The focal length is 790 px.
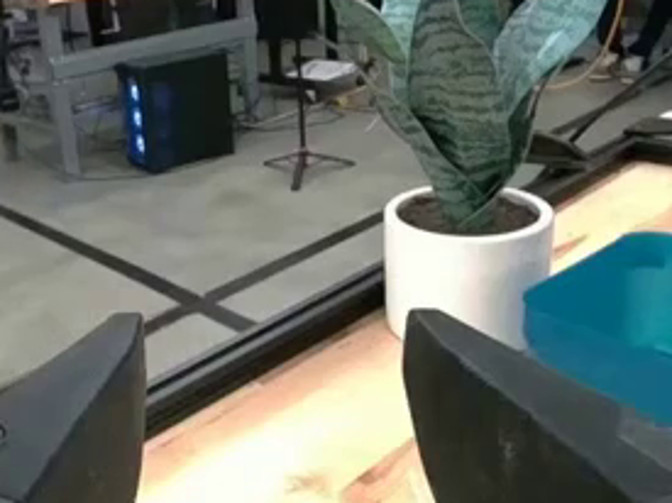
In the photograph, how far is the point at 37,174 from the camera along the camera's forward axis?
3.62 metres

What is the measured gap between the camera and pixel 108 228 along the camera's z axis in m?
2.97

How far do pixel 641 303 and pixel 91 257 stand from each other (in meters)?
2.46

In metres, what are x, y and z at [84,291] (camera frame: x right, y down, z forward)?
(-0.815, 0.131, 2.476)

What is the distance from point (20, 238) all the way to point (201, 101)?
1174 mm

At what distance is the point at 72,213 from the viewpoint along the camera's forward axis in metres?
3.13

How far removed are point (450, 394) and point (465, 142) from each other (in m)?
0.35

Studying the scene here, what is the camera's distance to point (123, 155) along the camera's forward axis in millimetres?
3879

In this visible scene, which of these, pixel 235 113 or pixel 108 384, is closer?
pixel 108 384

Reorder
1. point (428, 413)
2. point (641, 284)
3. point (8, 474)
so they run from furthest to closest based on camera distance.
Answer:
point (641, 284)
point (428, 413)
point (8, 474)

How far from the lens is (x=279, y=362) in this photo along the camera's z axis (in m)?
0.46

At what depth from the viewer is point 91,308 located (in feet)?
7.78

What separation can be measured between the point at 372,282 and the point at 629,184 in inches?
12.29

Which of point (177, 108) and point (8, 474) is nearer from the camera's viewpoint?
point (8, 474)

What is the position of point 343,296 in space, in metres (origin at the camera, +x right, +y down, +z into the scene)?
(0.002, 0.028, 0.505)

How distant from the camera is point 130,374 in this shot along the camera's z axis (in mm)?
90

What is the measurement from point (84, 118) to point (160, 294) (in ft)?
6.17

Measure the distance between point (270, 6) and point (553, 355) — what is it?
4.03 meters

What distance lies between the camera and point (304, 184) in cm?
339.2

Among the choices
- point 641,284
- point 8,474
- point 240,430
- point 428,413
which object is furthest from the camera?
point 641,284

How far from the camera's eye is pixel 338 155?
12.179 feet

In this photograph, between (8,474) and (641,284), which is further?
(641,284)

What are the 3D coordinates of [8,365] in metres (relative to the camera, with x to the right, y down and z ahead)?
(-0.900, 0.314, 2.079)
